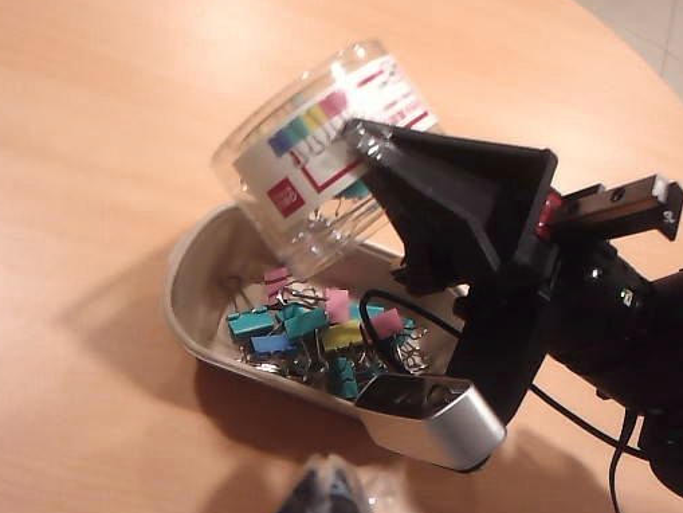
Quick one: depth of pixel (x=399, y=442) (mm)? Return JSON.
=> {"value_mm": 234}
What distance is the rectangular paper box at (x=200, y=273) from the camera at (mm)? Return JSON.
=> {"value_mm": 377}
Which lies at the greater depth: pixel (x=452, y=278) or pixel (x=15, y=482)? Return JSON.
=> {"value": "pixel (x=15, y=482)"}
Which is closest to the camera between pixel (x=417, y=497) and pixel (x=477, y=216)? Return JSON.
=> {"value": "pixel (x=477, y=216)"}
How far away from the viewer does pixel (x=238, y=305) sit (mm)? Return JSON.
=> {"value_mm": 398}
